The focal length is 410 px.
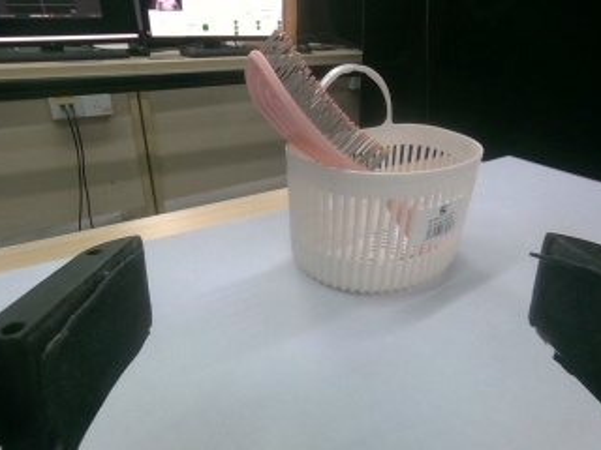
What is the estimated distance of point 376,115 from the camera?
1.446 meters

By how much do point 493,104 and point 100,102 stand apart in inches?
50.27

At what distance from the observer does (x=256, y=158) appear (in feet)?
5.517

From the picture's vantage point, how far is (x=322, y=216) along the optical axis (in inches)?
11.52

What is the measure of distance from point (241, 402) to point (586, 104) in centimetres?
124.4

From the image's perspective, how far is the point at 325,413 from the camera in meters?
0.218

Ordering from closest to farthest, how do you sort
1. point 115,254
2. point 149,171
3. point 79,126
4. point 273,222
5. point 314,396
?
1. point 115,254
2. point 314,396
3. point 273,222
4. point 79,126
5. point 149,171

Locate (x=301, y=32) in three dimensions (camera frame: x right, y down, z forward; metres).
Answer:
(0.004, -1.012, 2.136)

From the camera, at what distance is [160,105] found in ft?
4.581

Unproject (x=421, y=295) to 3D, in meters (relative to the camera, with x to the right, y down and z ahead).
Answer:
(0.093, 0.054, 0.312)

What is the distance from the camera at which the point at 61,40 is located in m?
1.454

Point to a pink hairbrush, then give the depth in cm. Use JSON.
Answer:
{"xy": [305, 98], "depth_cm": 25.0}

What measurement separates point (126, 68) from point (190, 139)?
32.6 cm

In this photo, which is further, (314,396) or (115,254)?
(314,396)

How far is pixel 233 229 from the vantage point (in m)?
0.402

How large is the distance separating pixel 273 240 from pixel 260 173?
1.363 m

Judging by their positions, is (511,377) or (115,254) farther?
(511,377)

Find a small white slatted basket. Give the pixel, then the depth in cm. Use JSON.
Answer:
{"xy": [384, 210], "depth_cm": 27.3}

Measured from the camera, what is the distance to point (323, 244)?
30.2cm
